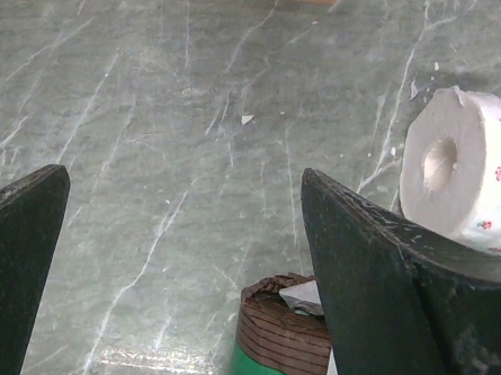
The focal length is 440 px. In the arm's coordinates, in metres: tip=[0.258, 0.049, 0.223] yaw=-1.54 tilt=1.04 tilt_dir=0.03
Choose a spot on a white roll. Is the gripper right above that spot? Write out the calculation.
White roll: at (480, 182)
Where the gripper would land: (206, 193)
Gap right in the picture: about 0.159 m
Gap up in the picture: about 0.003 m
Picture right, in the arm's axes = (cos(yaw), sin(yaw)) = (cos(-1.54), sin(-1.54)) = (0.031, -1.000)
Picture up, in the arm's axes = (-sin(yaw), cos(yaw)) = (1.000, 0.031)
Move = gap right * picture right + gap up * picture up = 0.159 * (0.031, -1.000) + 0.003 * (1.000, 0.031) = (0.008, -0.159) m
Goal = tip + move = (0.258, 0.049) + (0.008, -0.159) = (0.266, -0.110) m
Length of the move = sqrt(0.008^2 + (-0.159)^2) = 0.159 m
Lined up (within 0.02 m)? 0.159 >= 0.02, so no
